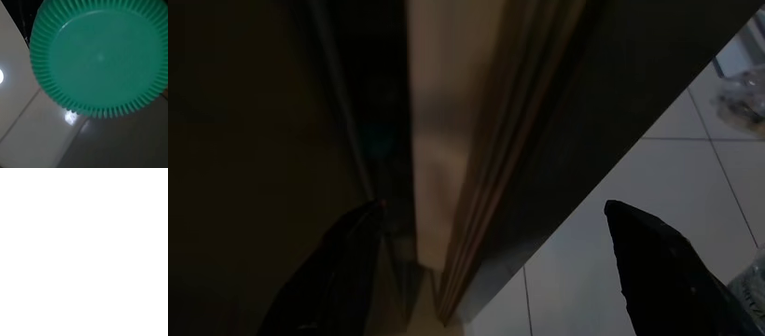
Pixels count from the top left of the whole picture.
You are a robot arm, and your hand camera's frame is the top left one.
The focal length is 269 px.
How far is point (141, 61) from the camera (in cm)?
6.1
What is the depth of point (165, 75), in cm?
6.7
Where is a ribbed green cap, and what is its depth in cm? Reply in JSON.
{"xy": [106, 44], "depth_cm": 5.9}
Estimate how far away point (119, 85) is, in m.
0.064
